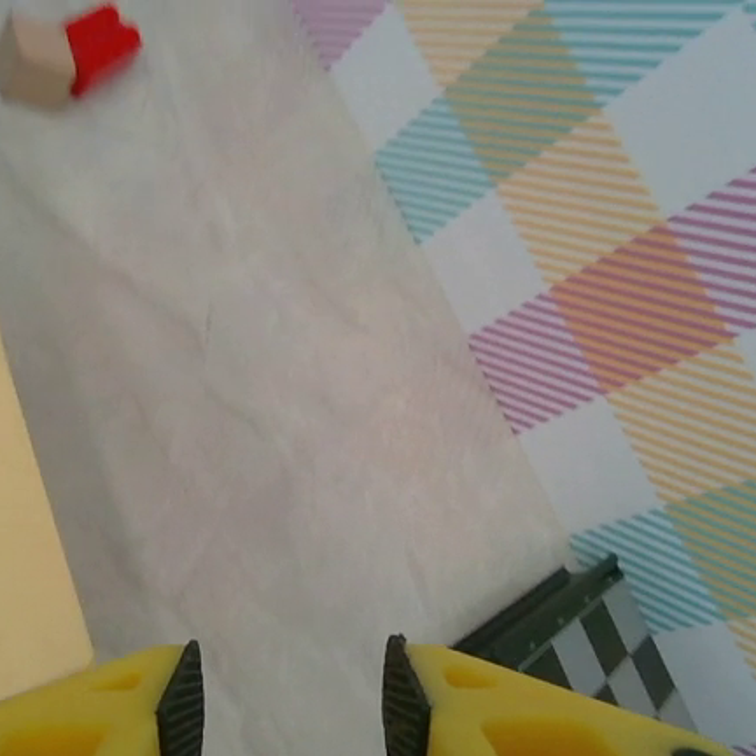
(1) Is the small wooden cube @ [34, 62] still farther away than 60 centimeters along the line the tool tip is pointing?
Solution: No
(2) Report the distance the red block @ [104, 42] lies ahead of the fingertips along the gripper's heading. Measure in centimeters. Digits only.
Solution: 37.7
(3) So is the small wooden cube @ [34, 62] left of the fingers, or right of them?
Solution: left
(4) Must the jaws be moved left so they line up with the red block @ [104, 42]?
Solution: Yes
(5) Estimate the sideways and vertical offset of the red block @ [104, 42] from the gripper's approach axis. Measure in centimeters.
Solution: left by 10.6 and up by 9.5
